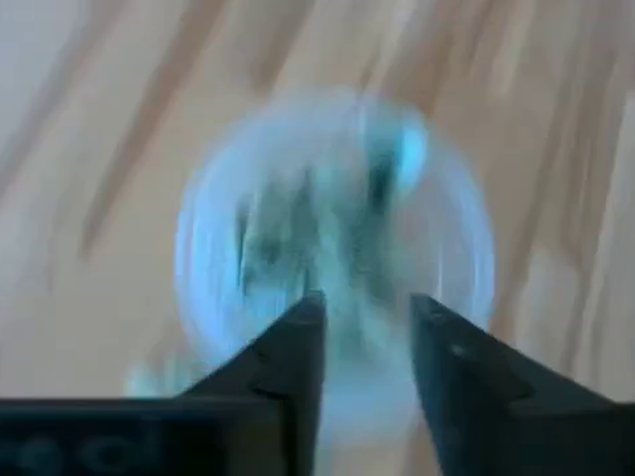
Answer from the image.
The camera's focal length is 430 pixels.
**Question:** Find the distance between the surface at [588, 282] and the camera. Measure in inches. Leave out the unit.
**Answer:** 10.3

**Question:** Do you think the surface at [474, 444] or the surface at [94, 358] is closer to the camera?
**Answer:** surface at [474, 444]

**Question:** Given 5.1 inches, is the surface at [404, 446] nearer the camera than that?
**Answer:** nope

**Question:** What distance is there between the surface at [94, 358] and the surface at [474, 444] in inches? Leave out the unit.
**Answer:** 7.0

